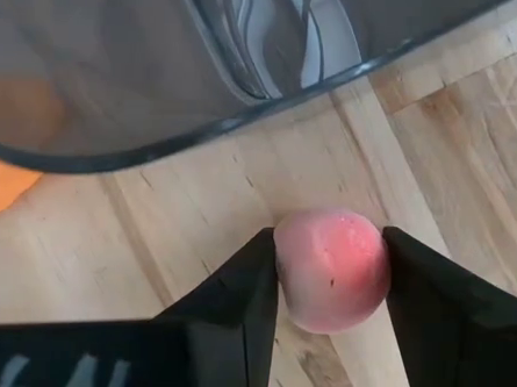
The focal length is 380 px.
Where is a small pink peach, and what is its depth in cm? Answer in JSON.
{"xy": [332, 267], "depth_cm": 9.2}
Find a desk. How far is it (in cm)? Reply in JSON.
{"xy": [501, 179], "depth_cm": 10.6}
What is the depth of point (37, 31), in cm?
12.5
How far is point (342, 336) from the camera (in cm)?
11.8
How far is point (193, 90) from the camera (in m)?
0.119
